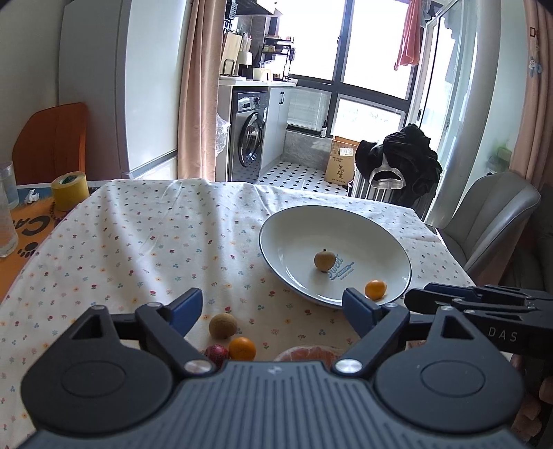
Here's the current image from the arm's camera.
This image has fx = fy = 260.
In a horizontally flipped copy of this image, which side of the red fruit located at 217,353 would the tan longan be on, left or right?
Left.
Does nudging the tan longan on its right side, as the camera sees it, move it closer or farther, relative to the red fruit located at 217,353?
Closer.
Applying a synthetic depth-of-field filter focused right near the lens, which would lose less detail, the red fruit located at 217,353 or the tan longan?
The red fruit.
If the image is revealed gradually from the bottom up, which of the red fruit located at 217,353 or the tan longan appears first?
The red fruit.
